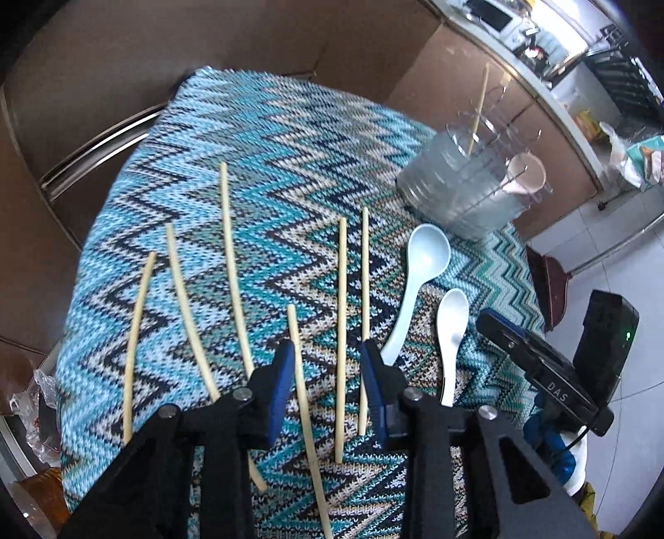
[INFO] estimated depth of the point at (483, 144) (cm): 19
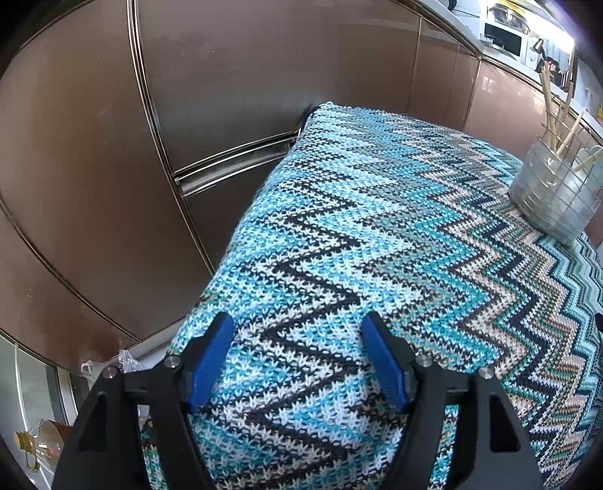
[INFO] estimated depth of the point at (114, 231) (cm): 26
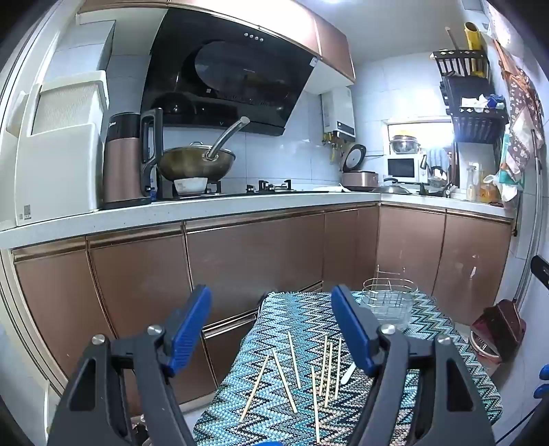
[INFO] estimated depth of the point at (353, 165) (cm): 174
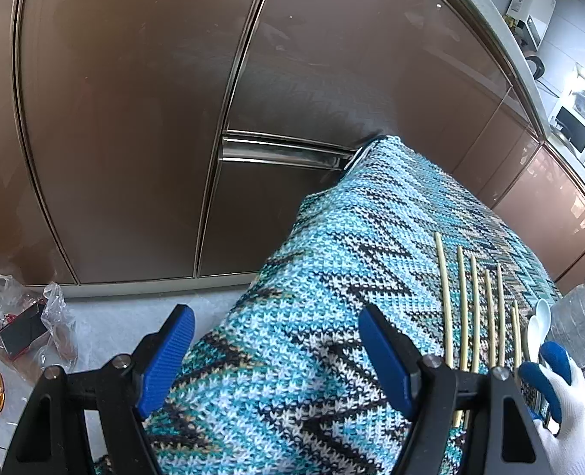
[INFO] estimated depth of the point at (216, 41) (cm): 20
